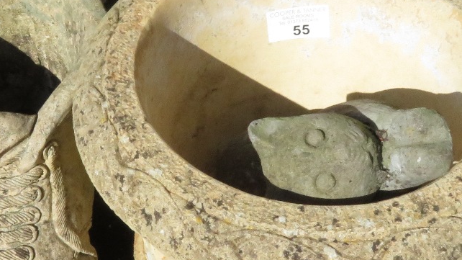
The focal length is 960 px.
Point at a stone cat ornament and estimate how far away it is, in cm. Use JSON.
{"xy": [352, 150], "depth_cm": 68.0}
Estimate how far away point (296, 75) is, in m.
0.804
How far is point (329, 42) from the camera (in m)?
0.777
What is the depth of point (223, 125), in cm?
81.7
